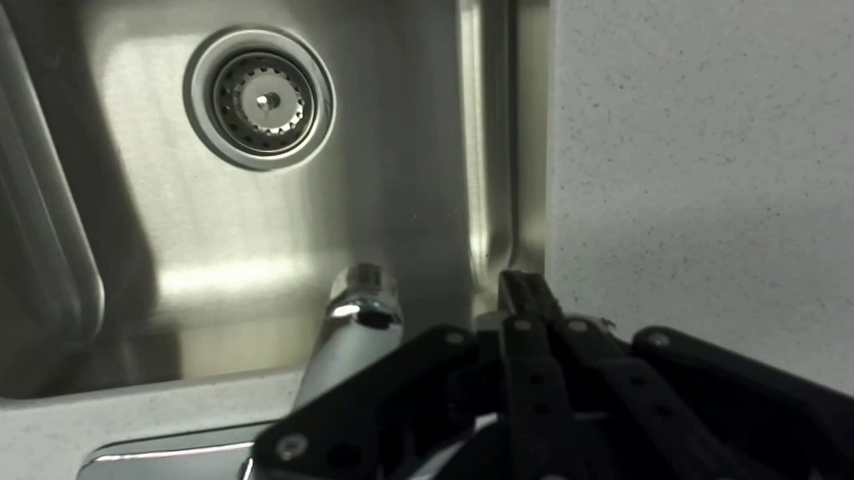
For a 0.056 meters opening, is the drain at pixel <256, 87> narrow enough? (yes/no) no
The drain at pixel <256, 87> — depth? 0.418 meters
